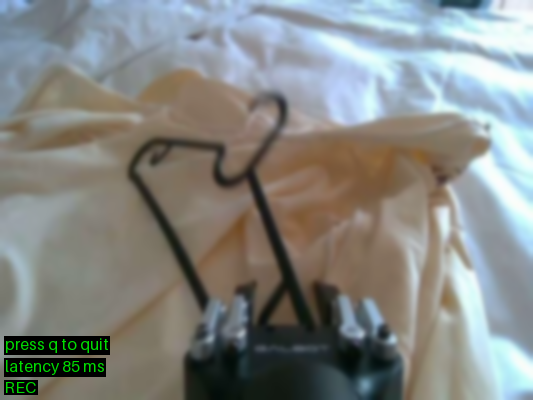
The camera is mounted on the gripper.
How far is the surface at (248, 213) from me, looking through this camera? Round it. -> ~12 inches
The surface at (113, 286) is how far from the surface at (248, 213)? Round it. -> ~6 inches
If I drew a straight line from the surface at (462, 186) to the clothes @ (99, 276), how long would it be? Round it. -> ~16 inches
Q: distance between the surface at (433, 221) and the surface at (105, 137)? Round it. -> ~17 inches
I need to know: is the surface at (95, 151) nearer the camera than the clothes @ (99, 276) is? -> No
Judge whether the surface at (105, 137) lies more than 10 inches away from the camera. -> Yes
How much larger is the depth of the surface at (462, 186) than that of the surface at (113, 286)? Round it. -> ~3 inches
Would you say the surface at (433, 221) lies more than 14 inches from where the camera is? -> No
